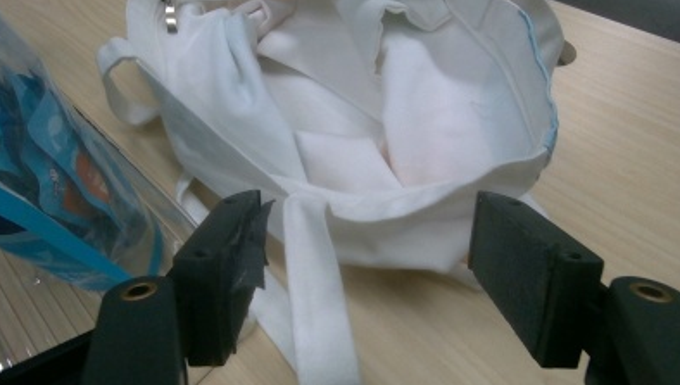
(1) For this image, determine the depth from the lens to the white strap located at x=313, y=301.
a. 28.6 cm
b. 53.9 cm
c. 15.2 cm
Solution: c. 15.2 cm
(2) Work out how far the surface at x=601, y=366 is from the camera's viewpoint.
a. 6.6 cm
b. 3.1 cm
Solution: a. 6.6 cm
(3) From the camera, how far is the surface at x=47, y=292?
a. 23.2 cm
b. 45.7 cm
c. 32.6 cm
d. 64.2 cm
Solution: a. 23.2 cm
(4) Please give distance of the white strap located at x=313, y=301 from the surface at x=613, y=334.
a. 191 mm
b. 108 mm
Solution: b. 108 mm
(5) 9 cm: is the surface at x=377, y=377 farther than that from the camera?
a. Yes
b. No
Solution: a. Yes
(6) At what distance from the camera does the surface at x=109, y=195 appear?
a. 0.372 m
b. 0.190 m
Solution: b. 0.190 m
